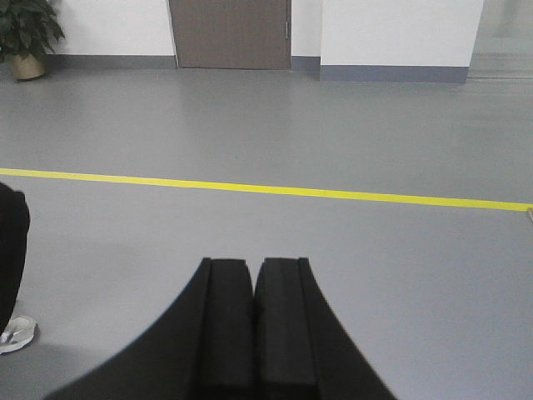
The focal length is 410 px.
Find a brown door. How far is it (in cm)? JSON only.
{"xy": [229, 34], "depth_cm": 316.8}
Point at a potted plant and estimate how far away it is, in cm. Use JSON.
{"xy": [25, 34], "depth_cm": 307.7}
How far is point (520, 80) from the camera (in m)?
2.724
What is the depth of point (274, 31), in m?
3.088
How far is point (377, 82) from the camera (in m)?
2.843
